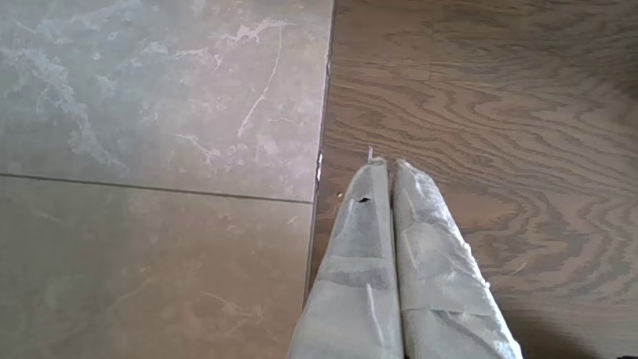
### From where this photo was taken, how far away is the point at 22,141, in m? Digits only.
0.653

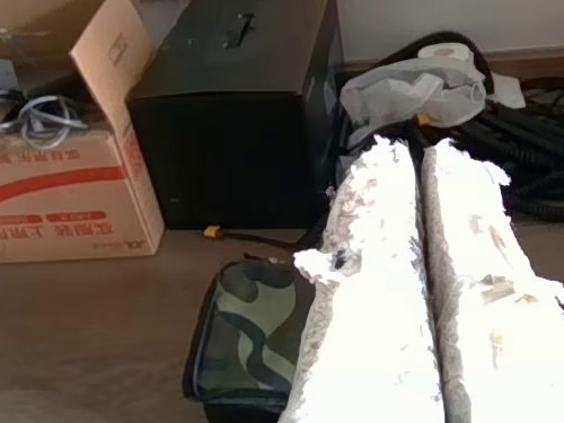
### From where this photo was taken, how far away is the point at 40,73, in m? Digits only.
1.104

